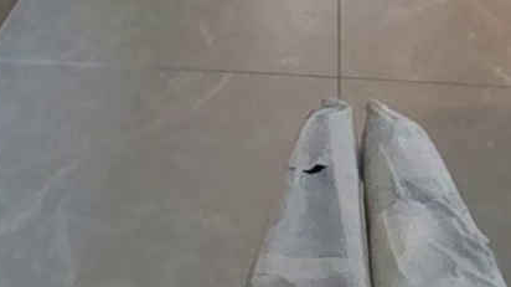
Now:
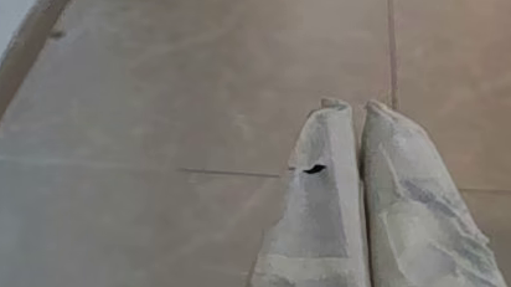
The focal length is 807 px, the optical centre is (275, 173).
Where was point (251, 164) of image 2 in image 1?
[213, 64]
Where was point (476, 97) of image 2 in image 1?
[410, 14]
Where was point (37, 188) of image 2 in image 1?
[30, 81]
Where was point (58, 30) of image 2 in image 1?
out of view
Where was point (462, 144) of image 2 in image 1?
[394, 49]
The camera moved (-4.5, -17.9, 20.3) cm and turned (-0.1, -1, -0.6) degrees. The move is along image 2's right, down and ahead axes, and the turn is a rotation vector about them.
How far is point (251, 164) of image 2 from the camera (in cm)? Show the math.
Match in image 1: (213, 64)
Lens distortion: small
Corrected for the turn = (213, 64) rotated by (0.1, 1, 0.6) degrees = (228, 62)
Parallax in y = 62 - 164 = -102 px
Pixels from centre = 62 - 173 = -111 px
Depth = (focal length · move down - pixels from centre · move ahead) / parallax = (807 · (-17.9) - (-111) · 20.3) / (-102) = (-14445.3 - (-2253.3)) / (-102) = -12192 / (-102) = 119.5 cm
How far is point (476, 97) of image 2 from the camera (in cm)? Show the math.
Match in image 1: (410, 14)
Lens distortion: small
Corrected for the turn = (410, 14) rotated by (0.1, 1, 0.6) degrees = (426, 14)
Parallax in y = 14 - 97 = -83 px
Pixels from centre = 14 - 173 = -159 px
Depth = (focal length · move down - pixels from centre · move ahead) / parallax = (807 · (-17.9) - (-159) · 20.3) / (-83) = (-14445.3 - (-3227.7)) / (-83) = -11217.6 / (-83) = 135.2 cm
